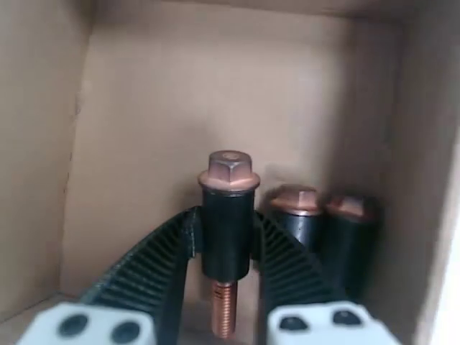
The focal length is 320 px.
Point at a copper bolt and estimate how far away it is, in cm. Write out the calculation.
Pixel: (224, 291)
Endpoints: (212, 309), (236, 310)
Span in the image = sqrt((236 - 212)^2 + (310 - 309)^2) = 24 px
Real span ≈ 1.0 cm
Distance from the camera = focal length * real span / span in the image = 320 * 1.0 / 24 = 13.3 cm
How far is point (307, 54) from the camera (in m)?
0.15
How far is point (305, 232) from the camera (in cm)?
13.5
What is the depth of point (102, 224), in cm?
16.7
